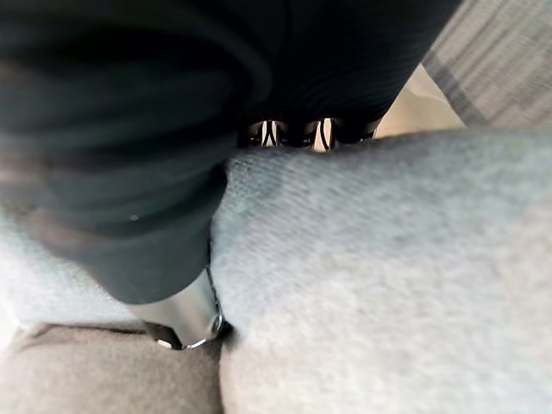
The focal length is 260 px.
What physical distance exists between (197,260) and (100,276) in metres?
0.020

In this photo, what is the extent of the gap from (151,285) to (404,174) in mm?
58

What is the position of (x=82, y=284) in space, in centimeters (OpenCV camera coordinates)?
(-5.3, 1.9, 7.3)

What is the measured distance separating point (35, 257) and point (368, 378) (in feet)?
0.282

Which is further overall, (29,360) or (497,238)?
(29,360)

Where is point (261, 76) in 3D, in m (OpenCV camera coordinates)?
(-0.001, -0.025, 0.046)

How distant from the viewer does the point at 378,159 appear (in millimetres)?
52

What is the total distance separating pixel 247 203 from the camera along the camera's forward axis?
6.2 cm

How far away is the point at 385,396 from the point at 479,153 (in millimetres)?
48

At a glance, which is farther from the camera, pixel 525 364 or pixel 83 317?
pixel 83 317

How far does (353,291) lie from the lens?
0.172 ft

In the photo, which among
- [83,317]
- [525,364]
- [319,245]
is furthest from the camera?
[83,317]

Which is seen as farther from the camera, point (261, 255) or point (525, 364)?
point (261, 255)

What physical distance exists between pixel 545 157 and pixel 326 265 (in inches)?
1.61

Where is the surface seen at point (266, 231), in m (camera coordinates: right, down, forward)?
(-0.001, 0.003, 0.060)

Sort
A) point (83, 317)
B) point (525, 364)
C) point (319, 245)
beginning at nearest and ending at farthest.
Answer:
point (525, 364), point (319, 245), point (83, 317)

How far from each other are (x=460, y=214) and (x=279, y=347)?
47 mm

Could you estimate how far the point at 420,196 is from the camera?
0.158 ft

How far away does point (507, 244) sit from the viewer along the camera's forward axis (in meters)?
0.042

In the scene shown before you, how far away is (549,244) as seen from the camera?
3.9cm

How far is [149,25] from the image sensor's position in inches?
1.21

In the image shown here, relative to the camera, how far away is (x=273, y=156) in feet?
0.199

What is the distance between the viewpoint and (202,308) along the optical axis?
0.069m
